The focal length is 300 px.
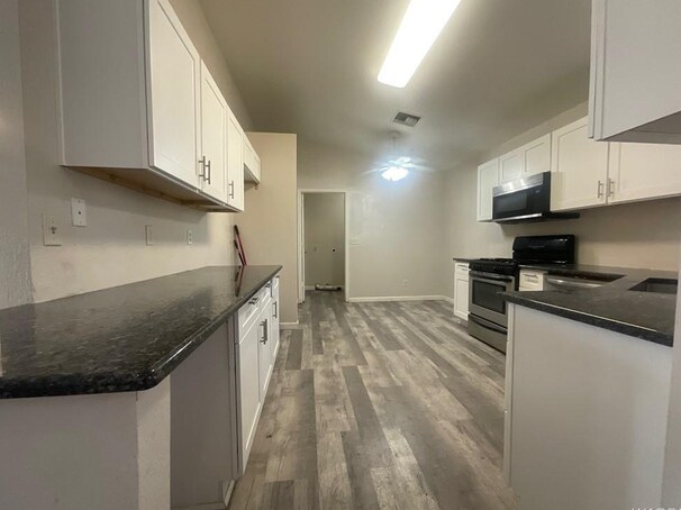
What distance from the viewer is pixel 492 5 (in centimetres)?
208

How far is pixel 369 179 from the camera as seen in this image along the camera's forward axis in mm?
5844

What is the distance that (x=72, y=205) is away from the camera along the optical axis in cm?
117

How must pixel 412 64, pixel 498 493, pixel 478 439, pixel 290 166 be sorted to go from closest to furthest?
pixel 498 493, pixel 478 439, pixel 412 64, pixel 290 166

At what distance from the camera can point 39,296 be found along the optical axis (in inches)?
41.6

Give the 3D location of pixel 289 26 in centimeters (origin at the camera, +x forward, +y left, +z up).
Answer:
(256, 43, 191)

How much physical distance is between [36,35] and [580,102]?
399cm

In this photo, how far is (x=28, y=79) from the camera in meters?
1.03

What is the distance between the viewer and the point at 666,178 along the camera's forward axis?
6.61 ft

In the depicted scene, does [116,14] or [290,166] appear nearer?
[116,14]

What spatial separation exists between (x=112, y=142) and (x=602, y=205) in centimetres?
331

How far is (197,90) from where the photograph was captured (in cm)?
163

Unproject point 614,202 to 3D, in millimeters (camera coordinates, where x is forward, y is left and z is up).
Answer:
(2419, -2193, 417)

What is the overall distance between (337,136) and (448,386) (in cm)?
420

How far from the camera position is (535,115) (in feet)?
11.2

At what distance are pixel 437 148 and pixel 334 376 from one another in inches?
155

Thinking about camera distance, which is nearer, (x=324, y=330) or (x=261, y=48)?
(x=261, y=48)

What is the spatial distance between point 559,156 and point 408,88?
1.65 meters

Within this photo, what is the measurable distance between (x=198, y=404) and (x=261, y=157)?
3344 millimetres

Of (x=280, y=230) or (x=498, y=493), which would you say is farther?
(x=280, y=230)

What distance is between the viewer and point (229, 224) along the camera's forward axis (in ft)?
12.0

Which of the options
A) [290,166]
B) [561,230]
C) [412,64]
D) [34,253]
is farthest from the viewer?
[290,166]

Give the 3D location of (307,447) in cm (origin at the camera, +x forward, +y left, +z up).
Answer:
(169, 19, -109)
